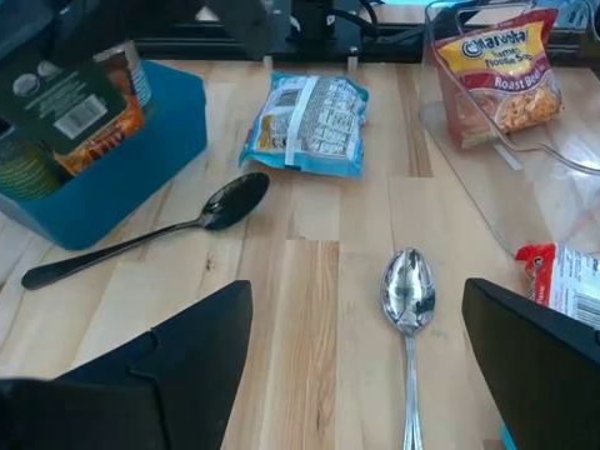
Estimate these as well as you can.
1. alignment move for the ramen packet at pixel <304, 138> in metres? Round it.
Left by 0.03 metres and up by 0.01 metres.
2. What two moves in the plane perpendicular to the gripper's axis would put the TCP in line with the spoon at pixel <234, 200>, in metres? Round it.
Left by 0.09 metres and down by 0.04 metres.
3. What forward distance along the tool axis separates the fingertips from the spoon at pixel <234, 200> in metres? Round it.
0.22 metres.
